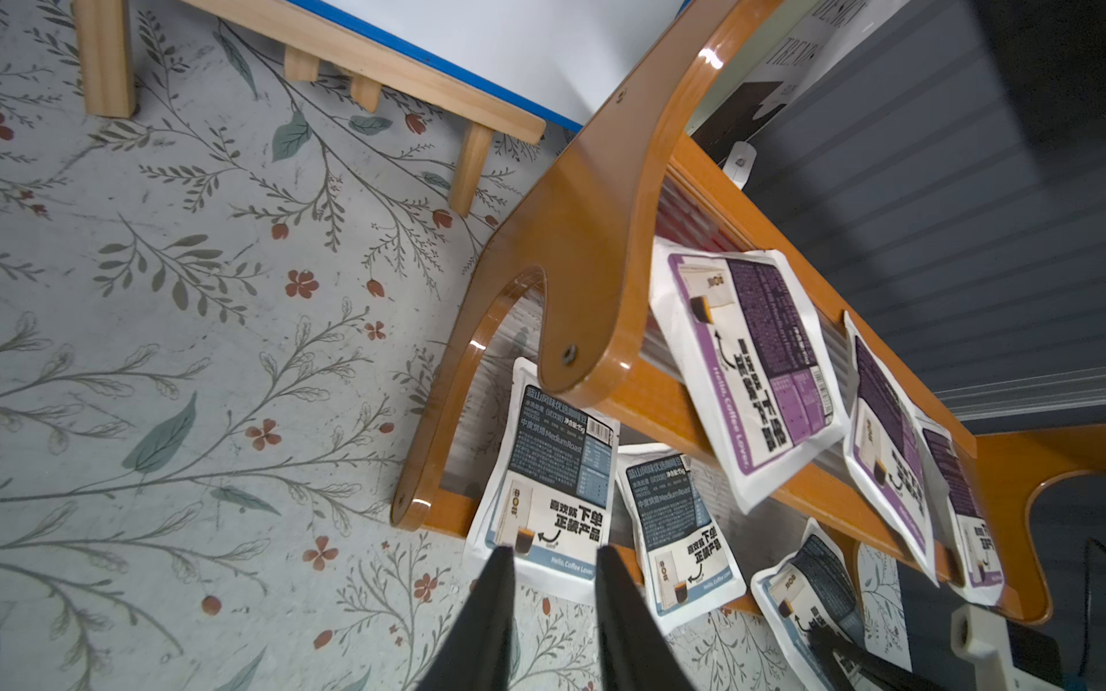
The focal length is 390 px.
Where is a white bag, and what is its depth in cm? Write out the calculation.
Pixel: (735, 315)
Opposite edges: (708, 252), (802, 466)
Size in pixels = √((802 - 708)² + (466 - 252)²) = 234 px
Real size ≈ 9.0 cm
Distance = focal length × real size / size in pixels = 390 × 9.0 / 234 = 15.0 cm
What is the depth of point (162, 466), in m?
0.171
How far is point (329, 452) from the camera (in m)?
0.208
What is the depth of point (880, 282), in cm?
54.8
